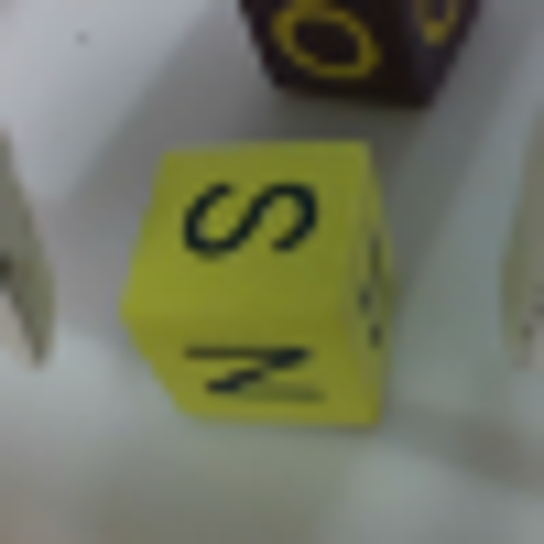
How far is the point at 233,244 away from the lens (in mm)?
173

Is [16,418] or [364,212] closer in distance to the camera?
[364,212]

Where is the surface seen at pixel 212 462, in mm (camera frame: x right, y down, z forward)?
(-10, 32, 191)

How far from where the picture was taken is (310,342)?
0.551 feet

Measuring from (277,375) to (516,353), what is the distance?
0.043 meters

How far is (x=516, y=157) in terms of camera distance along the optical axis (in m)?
0.216

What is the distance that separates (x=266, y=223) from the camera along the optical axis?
0.174 m

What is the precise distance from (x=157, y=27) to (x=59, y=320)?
81 mm

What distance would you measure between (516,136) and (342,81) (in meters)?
0.036

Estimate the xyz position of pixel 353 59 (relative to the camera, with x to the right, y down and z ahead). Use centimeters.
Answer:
(1.6, -4.1, 22.0)

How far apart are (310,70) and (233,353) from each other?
0.076 metres

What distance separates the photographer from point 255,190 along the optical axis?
0.586ft

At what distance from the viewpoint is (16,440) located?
20.3cm

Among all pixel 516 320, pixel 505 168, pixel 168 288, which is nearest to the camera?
pixel 168 288

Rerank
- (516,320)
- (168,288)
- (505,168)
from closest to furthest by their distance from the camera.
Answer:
(168,288) → (516,320) → (505,168)

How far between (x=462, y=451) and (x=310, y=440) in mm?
25

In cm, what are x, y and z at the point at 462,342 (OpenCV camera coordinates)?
(3.2, 1.2, 19.4)

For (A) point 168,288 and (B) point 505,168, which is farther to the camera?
(B) point 505,168

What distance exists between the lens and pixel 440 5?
21.9cm

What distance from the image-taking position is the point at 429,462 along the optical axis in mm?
181

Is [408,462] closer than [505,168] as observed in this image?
Yes

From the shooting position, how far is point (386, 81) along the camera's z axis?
222 millimetres

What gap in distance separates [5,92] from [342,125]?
81mm
